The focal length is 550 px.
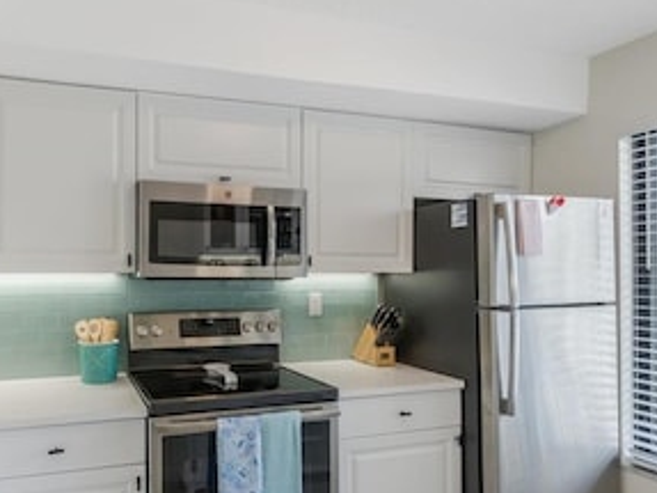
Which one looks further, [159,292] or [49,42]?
[159,292]

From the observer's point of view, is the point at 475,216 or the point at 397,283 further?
the point at 397,283

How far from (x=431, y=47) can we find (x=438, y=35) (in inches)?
2.6

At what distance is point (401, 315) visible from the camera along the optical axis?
9.76 ft

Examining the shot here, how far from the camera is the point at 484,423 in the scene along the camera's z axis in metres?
2.53

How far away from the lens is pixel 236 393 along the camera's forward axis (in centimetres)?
207

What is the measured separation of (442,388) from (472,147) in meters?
1.30

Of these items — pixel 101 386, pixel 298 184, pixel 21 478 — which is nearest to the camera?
pixel 21 478

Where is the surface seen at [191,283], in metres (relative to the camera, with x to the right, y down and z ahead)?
(-0.70, 0.18, 2.61)

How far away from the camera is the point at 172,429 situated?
6.20 feet

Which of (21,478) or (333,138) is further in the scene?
(333,138)

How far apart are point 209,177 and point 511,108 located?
1.49m

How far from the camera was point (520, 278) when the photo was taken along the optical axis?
2.54 meters

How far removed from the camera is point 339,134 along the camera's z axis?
107 inches

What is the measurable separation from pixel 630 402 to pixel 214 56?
97.5 inches

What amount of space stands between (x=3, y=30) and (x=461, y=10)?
5.80 feet

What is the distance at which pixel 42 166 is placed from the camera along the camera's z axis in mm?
2043

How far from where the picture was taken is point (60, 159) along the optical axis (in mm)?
2077

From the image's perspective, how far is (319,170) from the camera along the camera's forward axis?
2.67 m

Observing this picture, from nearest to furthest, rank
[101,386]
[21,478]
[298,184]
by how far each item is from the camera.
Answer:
[21,478]
[101,386]
[298,184]

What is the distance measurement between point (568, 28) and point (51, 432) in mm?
2688

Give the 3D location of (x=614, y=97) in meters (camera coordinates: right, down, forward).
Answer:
(1.30, -0.70, 2.91)

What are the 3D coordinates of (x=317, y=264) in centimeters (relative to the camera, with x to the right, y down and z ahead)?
(-8, 9, 265)
